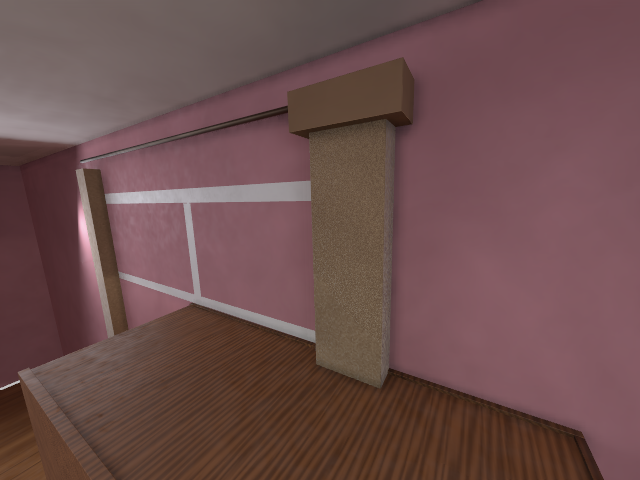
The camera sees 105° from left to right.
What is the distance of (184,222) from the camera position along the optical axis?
1.405m

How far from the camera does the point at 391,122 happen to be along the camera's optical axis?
0.699 m

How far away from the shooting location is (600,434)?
620mm

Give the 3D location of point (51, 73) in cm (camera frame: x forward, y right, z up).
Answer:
(88.9, -97.0, 60.2)

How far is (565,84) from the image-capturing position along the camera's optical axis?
1.811ft

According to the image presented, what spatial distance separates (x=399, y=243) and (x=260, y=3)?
0.736 meters

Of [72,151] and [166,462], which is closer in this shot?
[166,462]

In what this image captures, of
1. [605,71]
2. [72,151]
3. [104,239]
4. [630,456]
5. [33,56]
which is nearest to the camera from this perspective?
[605,71]

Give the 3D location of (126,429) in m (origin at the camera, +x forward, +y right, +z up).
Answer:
(0.689, -0.542, -0.531)

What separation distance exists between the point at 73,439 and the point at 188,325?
0.603 m

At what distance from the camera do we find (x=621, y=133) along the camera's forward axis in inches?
20.55

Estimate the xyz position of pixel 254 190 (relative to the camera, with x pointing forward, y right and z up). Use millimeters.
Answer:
(1088, -290, 219)

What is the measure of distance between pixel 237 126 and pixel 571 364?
1367 mm

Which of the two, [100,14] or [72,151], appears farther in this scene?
[72,151]

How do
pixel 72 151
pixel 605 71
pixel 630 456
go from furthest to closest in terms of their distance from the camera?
1. pixel 72 151
2. pixel 630 456
3. pixel 605 71

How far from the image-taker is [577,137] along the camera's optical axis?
1.824 ft

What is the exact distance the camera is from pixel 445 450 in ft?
2.004

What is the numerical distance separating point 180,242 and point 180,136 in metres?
0.597

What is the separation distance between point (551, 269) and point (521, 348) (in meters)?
0.233

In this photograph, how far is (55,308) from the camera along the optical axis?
10.704 feet

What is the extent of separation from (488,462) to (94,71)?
5.516 ft

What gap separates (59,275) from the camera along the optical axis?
114.38 inches

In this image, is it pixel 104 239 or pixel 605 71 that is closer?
pixel 605 71
